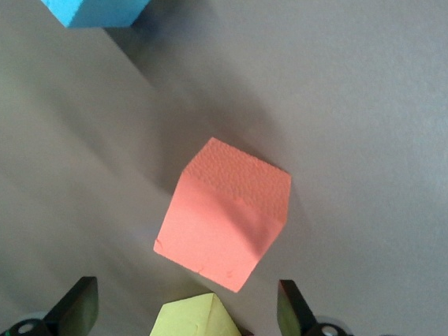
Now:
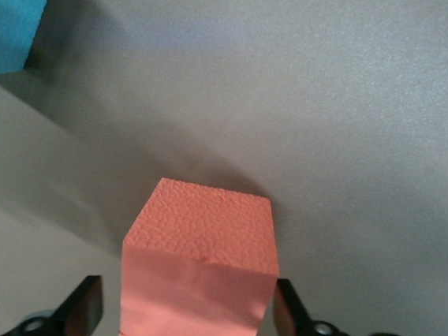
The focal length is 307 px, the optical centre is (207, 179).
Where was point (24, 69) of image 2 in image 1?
[131, 26]
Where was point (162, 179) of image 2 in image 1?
[212, 138]
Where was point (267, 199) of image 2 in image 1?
[289, 175]
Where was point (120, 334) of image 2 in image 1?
[156, 241]
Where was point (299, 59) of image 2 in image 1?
[345, 71]
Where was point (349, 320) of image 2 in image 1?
[326, 289]
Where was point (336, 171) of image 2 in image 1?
[349, 166]
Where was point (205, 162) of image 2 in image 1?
[249, 133]
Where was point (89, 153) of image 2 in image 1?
[161, 103]
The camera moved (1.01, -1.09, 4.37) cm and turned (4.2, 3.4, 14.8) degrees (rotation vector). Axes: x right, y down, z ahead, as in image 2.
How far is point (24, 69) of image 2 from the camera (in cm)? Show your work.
Same point in image 1: (131, 26)
Lens distortion: small
With the camera's turn undone = (131, 26) rotated by (-4.2, -3.4, -14.8) degrees = (81, 76)
Parallax in x = 81 - 24 = 57 px
Pixels from centre = 81 - 207 = -126 px
Depth = (focal length · move right - pixels from centre · move ahead) / parallax = (307 · 1.01 - (-126) · 4.37) / 57 = (310.07 - (-550.62)) / 57 = 860.69 / 57 = 15.1 cm
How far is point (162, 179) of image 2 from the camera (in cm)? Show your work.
Same point in image 1: (212, 138)
Lens distortion: small
With the camera's turn undone = (212, 138) rotated by (-4.2, -3.4, -14.8) degrees = (186, 163)
Parallax in x = 186 - 162 = 24 px
Pixels from centre = 186 - 207 = -21 px
Depth = (focal length · move right - pixels from centre · move ahead) / parallax = (307 · 1.01 - (-21) · 4.37) / 24 = (310.07 - (-91.77)) / 24 = 401.84 / 24 = 16.7 cm
